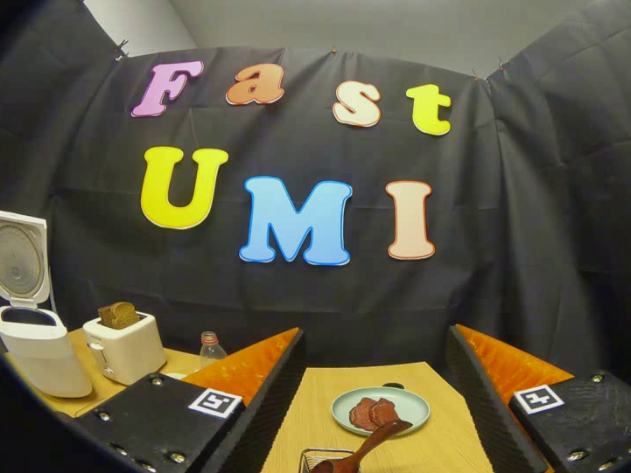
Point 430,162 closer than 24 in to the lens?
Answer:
no
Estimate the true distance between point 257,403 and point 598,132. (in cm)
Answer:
I get 94.4 cm.
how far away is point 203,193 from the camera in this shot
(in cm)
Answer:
It's 88.0 cm away.
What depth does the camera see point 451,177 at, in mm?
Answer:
905 mm.
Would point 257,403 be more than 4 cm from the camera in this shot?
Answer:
yes
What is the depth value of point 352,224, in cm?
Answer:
Maybe 89.1 cm.
